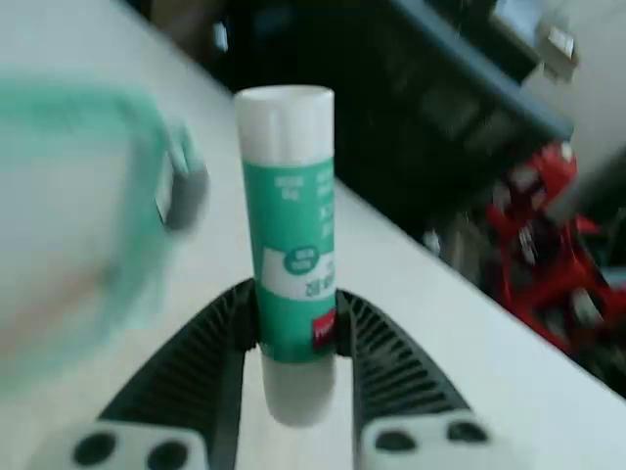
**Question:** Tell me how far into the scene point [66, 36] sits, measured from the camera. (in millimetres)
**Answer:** 447

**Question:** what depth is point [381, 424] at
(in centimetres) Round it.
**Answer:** 8

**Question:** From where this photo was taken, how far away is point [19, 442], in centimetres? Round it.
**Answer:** 26

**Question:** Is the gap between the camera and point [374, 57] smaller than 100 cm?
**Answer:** yes

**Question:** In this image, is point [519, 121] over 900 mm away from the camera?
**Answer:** no

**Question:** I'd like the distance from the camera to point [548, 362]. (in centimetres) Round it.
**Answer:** 52

